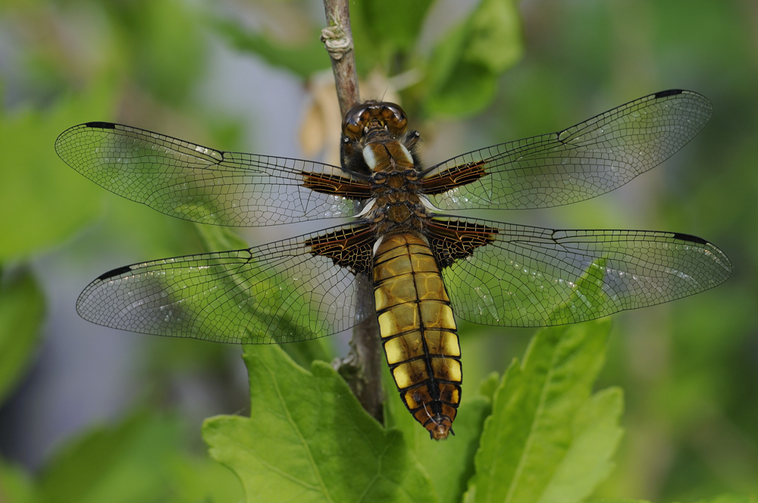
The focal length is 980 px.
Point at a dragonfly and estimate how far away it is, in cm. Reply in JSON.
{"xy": [396, 239], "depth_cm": 10.5}
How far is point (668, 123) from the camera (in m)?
0.12
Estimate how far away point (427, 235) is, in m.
0.11
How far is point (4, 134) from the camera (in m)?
0.12
